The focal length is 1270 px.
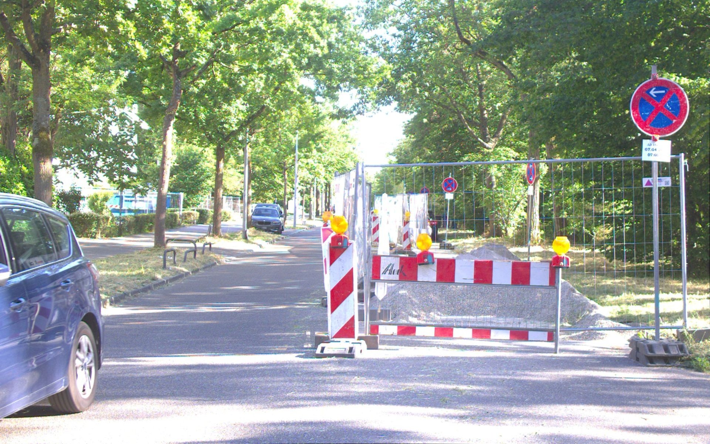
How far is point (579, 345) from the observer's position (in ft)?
47.8

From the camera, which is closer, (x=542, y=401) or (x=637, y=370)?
(x=542, y=401)

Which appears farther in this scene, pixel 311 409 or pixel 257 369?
pixel 257 369

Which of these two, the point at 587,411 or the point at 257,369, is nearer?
the point at 587,411

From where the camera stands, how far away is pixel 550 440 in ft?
27.7

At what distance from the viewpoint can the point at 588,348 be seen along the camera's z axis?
46.7 feet

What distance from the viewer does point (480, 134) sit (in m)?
59.8

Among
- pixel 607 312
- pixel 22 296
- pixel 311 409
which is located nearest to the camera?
pixel 22 296

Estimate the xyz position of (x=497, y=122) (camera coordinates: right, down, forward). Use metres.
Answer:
(6.11, -3.99, 53.65)

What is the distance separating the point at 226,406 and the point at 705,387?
4342 millimetres

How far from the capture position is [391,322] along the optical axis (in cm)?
1688

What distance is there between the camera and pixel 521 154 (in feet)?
166

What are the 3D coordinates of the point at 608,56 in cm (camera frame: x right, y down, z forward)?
(472, -296, 2341)

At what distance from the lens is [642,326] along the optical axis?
15945 mm

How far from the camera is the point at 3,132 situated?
1718 inches

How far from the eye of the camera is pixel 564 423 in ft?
30.1

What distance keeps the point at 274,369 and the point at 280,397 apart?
6.14 ft

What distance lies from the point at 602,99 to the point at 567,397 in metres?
16.3

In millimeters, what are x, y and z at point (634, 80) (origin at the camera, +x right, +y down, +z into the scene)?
(4898, -2375, 22050)

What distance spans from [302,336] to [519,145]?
36.3 metres

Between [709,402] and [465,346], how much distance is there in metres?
4.08

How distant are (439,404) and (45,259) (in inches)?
126

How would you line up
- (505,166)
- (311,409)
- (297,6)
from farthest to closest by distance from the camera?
(505,166)
(297,6)
(311,409)
